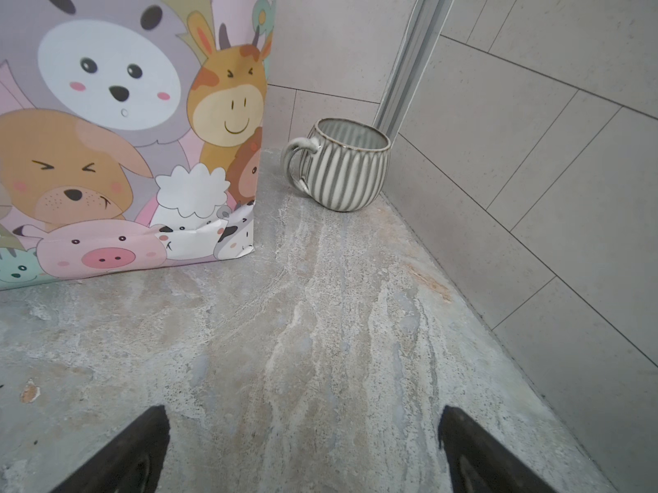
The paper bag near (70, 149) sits 12.7 cm from the camera.
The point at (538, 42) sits 30.4 cm from the camera.
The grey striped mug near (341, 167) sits 29.1 cm from the camera.
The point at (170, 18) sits 11.7 cm from the camera.
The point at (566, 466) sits 20.1 cm from the camera.
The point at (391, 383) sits 20.2 cm from the camera.
